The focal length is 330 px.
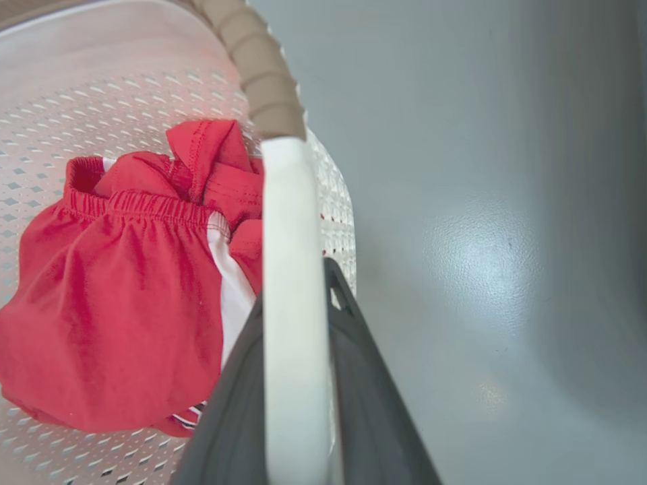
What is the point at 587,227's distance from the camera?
175 millimetres

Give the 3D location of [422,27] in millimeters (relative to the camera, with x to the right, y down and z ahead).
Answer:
(61, -131, 203)

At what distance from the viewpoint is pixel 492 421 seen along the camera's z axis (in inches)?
7.35

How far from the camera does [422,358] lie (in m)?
0.198

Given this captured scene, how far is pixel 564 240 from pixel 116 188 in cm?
24.4

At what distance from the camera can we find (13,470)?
0.564 ft

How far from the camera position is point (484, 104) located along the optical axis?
0.191m

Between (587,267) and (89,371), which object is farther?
(587,267)

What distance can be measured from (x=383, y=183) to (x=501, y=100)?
0.077 metres

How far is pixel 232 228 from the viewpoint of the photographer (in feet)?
0.559

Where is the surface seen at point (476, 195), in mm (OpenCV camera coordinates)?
(86, -27, 191)

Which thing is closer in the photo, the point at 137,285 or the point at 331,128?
the point at 137,285

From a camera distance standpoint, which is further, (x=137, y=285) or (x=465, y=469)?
(x=465, y=469)

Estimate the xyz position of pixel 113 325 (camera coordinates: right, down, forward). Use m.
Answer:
(-0.100, 0.040, 0.149)

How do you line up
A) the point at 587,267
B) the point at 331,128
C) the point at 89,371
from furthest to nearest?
1. the point at 331,128
2. the point at 587,267
3. the point at 89,371

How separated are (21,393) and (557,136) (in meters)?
0.309

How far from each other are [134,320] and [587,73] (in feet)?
0.851

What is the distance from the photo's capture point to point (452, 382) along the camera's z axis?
0.194 m

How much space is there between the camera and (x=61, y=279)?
161 millimetres

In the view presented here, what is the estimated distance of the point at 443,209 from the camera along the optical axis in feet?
0.644

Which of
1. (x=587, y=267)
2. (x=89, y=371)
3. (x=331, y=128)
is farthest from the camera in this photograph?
(x=331, y=128)

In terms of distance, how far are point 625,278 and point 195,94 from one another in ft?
0.761

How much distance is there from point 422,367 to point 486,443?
0.051 metres
